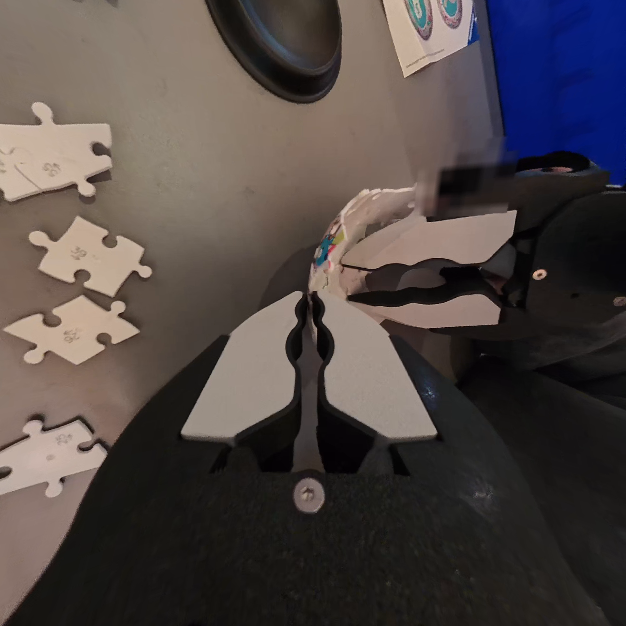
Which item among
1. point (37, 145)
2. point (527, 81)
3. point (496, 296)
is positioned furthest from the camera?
point (527, 81)

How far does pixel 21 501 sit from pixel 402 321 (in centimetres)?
20.8

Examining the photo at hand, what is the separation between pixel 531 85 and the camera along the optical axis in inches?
11.23

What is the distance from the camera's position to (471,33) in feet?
0.884

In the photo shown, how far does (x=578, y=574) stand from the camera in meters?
0.177

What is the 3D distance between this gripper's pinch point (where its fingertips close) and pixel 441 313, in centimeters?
8.6

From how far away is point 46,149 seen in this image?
0.105 metres

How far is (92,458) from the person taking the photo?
12.1cm

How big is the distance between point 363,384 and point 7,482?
15.0cm

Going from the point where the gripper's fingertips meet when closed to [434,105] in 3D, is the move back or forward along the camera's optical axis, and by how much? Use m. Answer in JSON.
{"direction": "forward", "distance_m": 0.103}

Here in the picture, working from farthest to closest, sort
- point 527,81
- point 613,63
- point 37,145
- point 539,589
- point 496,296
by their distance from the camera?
1. point 527,81
2. point 613,63
3. point 496,296
4. point 37,145
5. point 539,589

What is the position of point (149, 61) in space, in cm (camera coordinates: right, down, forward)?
(-7.7, -11.8, 12.3)

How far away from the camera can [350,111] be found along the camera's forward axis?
0.630ft

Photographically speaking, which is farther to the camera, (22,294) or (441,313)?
(441,313)

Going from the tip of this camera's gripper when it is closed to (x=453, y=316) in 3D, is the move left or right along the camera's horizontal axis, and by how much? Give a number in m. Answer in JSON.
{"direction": "right", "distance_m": 0.089}

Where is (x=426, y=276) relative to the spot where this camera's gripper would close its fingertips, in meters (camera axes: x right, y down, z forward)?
(0.099, -0.022, 0.083)

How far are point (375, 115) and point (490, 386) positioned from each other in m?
0.291

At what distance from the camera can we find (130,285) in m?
0.127

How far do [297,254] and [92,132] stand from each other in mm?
112

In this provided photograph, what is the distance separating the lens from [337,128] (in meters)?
0.187

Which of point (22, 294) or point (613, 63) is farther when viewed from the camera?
point (613, 63)

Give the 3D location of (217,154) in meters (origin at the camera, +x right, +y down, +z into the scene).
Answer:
(-0.052, -0.087, 0.144)

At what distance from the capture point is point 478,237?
0.136 meters

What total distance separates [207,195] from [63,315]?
87mm

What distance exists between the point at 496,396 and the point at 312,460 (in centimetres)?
21.1

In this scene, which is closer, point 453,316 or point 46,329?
point 46,329

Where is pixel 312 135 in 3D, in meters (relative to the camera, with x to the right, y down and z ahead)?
(-0.001, -0.119, 0.176)
